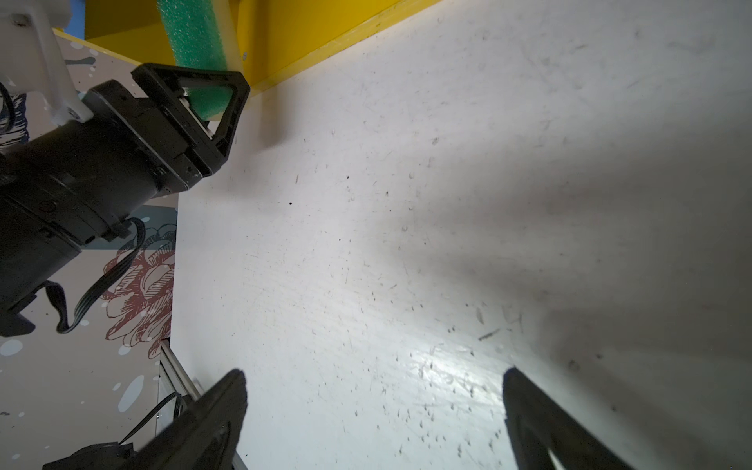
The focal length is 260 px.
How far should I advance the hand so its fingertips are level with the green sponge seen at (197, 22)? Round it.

Approx. 19cm.

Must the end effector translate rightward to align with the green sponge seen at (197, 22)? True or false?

false

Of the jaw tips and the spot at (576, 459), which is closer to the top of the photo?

The jaw tips.

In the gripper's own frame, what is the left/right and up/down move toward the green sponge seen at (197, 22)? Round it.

Left by 14cm, then up by 13cm.

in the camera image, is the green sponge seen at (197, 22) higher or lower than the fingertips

Higher.

